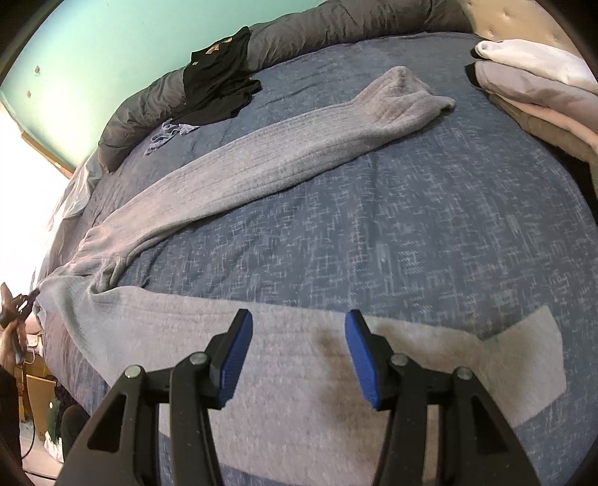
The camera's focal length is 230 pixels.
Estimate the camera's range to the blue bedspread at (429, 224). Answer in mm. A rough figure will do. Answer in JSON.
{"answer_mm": 183}
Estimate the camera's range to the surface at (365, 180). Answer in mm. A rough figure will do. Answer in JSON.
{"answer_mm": 235}
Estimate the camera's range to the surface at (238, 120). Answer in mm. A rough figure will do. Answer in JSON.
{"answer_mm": 446}
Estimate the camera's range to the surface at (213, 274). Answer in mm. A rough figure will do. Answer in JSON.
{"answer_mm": 270}
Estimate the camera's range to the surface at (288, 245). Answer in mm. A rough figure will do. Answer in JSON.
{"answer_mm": 243}
